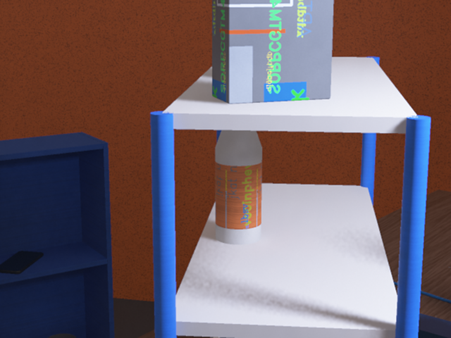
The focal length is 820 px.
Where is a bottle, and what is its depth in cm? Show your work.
Pixel: (238, 187)
Endpoints: (215, 187), (261, 187)
Size in the image = 261 - 215 = 46 px
True size ≈ 4.3 cm
Depth = focal length × true size / size in the image = 820 × 4.3 / 46 = 76.7 cm
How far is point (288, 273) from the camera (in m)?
0.70
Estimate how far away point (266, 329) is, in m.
0.59
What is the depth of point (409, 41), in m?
3.03
